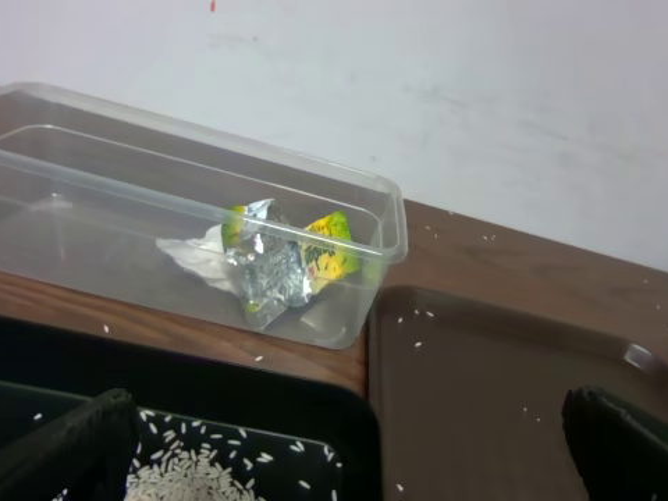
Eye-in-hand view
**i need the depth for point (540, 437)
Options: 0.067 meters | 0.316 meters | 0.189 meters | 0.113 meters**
0.316 meters

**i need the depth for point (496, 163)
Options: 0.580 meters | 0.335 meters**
0.580 meters

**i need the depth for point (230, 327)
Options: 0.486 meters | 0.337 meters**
0.337 meters

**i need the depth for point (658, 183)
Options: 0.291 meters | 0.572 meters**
0.572 meters

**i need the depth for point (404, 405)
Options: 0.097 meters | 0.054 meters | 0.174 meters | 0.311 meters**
0.311 meters

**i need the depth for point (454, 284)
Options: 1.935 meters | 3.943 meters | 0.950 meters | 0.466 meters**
0.466 meters

